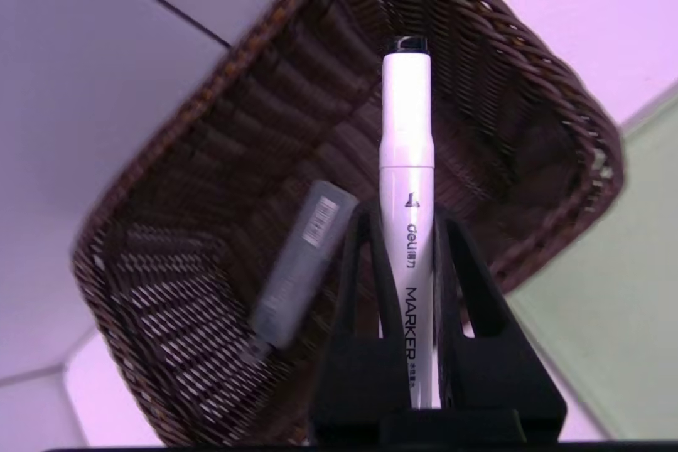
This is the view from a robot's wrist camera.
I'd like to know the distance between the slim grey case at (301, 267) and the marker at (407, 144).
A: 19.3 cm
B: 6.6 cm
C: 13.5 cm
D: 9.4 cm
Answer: A
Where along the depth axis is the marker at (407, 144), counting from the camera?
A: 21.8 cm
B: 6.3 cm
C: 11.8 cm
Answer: C
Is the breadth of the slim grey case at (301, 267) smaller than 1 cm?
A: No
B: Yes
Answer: A
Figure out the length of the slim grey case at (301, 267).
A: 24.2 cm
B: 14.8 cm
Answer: B
